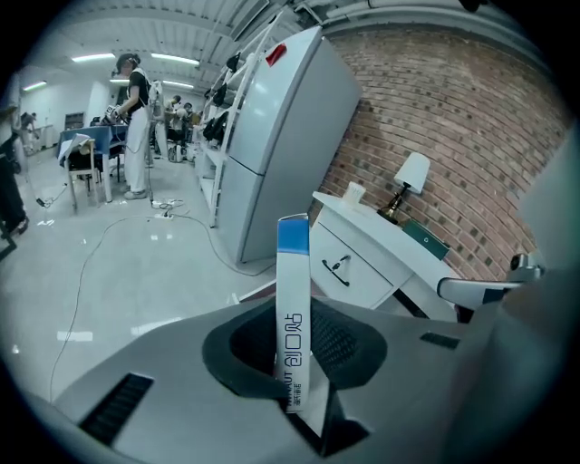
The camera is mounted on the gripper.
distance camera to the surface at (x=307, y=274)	9.4 cm
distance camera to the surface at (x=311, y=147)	78.5 cm
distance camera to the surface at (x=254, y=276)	103.1 cm
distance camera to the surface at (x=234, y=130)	88.0 cm
